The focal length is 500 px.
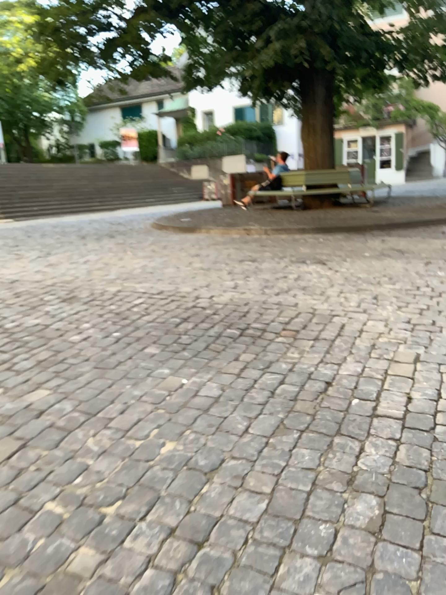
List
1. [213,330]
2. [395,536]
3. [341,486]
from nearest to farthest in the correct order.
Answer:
[395,536] < [341,486] < [213,330]

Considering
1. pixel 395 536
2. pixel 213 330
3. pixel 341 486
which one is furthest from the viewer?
pixel 213 330

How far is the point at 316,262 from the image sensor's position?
4828 millimetres

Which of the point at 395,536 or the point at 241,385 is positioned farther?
the point at 241,385

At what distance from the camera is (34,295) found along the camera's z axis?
15.1 feet

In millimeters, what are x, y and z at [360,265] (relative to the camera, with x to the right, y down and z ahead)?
(1291, -243, 4656)

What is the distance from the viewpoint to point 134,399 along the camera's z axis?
2.53 m

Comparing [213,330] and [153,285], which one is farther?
[153,285]

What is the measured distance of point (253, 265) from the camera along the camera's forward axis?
489cm

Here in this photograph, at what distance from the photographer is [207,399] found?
250cm

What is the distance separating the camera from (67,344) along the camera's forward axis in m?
3.33

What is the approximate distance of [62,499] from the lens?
1.82 meters

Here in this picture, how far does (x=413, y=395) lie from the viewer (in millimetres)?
2488

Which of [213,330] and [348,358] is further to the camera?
[213,330]

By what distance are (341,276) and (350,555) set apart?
3.07 m

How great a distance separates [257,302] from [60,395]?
1825 mm

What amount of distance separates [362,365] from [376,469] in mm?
948

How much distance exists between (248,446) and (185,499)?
0.40 meters

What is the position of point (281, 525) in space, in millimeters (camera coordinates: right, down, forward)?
(197, 780, 1659)

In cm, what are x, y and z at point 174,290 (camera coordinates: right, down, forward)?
(-41, 0, 431)

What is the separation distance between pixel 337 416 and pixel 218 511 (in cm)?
82

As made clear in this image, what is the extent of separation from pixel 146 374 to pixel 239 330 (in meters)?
0.85

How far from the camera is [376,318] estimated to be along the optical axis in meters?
3.56
